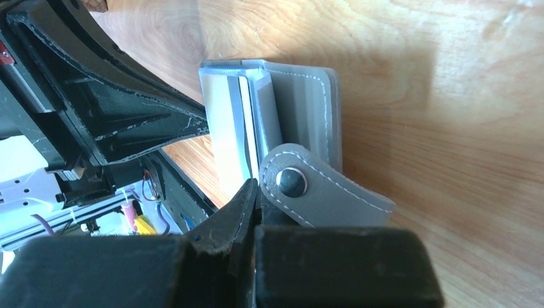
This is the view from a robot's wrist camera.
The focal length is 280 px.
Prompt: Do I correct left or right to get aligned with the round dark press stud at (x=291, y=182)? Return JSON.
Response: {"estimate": "right"}

